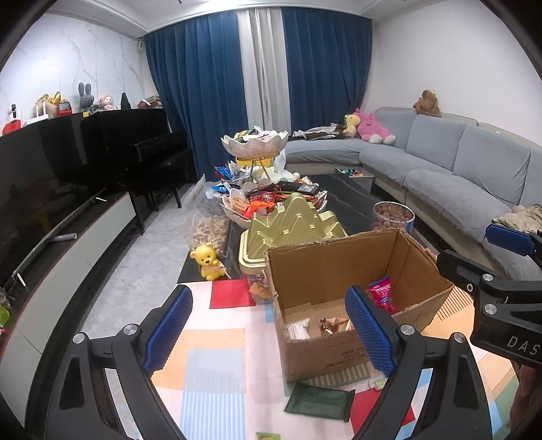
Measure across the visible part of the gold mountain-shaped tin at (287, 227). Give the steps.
True size ≈ 18.1 cm
Opposite edges: (239, 249), (329, 210)
Size in pixels = √((329 − 239)² + (249 − 210)²) = 98 px
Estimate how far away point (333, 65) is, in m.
1.996
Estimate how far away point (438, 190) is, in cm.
83.9
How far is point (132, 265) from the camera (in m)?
1.190
